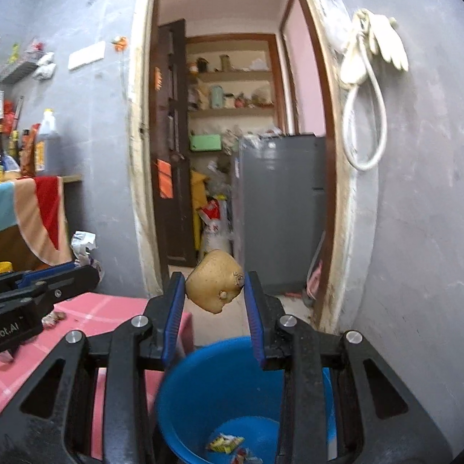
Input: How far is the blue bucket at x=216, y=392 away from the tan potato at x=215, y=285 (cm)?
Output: 38.5cm
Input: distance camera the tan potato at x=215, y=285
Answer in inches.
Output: 4.7in
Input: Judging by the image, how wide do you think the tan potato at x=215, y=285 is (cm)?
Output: 2.9cm
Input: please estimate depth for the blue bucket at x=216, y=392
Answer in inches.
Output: 13.9in
